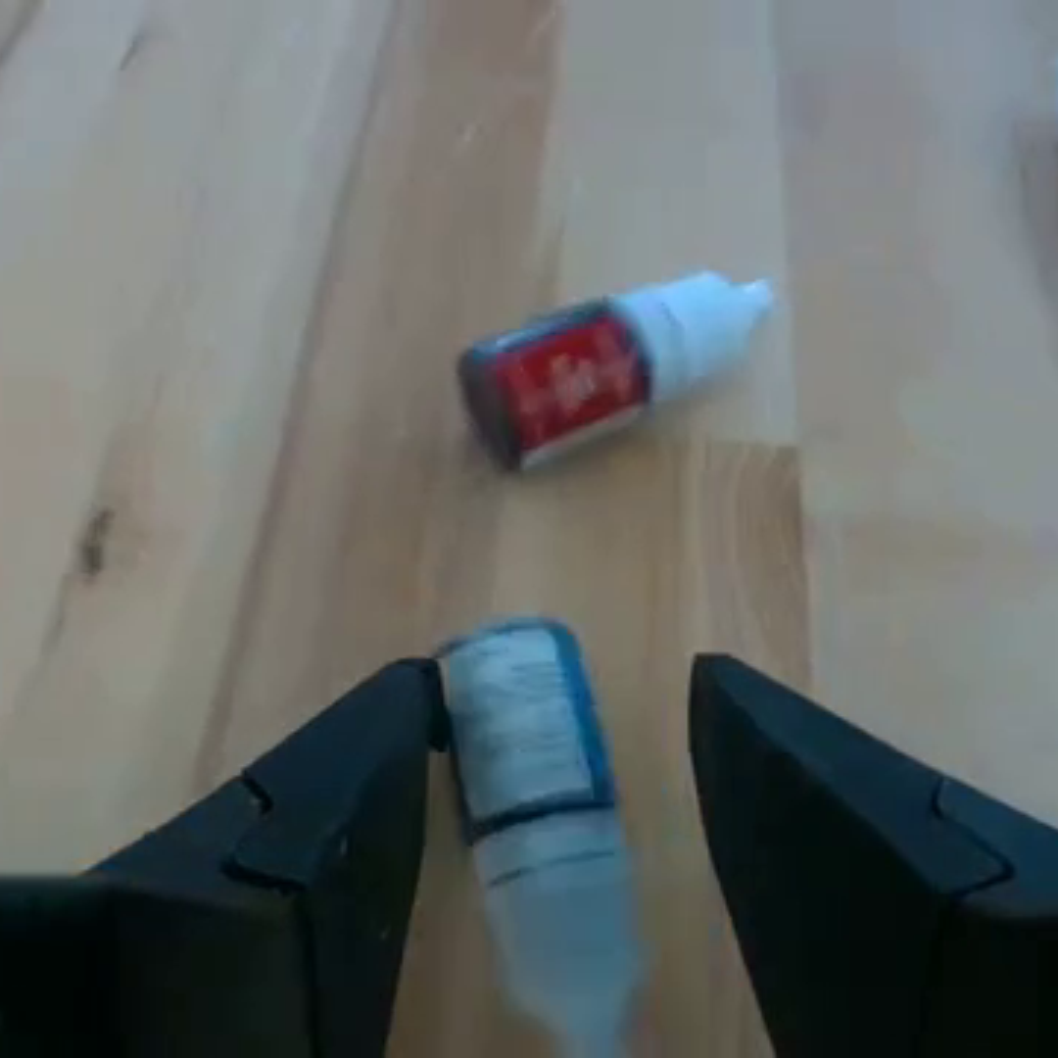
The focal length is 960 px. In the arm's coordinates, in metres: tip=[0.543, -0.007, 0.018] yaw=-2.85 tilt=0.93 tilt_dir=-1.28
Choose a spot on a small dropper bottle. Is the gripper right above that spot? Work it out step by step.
Small dropper bottle: at (527, 771)
Going straight down, the gripper lands at: (567, 704)
Gap right in the image ~ -0.005 m
Gap up in the image ~ -0.008 m
Image right, in the arm's axes = (cos(yaw), sin(yaw)) = (cos(-2.85), sin(-2.85)) = (-0.958, -0.287)
Image up, in the arm's axes = (-sin(yaw), cos(yaw)) = (0.287, -0.958)
Move = gap right * image right + gap up * image up = -0.005 * (-0.958, -0.287) + (-0.008) * (0.287, -0.958) = (0.002, 0.009) m
Goal = tip + move = (0.543, -0.007) + (0.002, 0.009) = (0.545, 0.002) m
Length of the move = sqrt(0.002**2 + 0.009**2) = 0.009 m
Lined up (within 0.02 m)? 0.009 < 0.02, so yes
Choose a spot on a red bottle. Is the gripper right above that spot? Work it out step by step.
Red bottle: at (598, 365)
Going straight down, the gripper lands at: (567, 704)
Gap right in the image ~ 0.006 m
Gap up in the image ~ 0.049 m
Image right, in the arm's axes = (cos(yaw), sin(yaw)) = (cos(-2.85), sin(-2.85)) = (-0.958, -0.287)
Image up, in the arm's axes = (-sin(yaw), cos(yaw)) = (0.287, -0.958)
Move = gap right * image right + gap up * image up = 0.006 * (-0.958, -0.287) + 0.049 * (0.287, -0.958) = (0.008, -0.049) m
Goal = tip + move = (0.543, -0.007) + (0.008, -0.049) = (0.551, -0.056) m
Length of the move = sqrt(0.008**2 + (-0.049)**2) = 0.050 m
Lined up (within 0.02 m)? 0.050 >= 0.02, so no
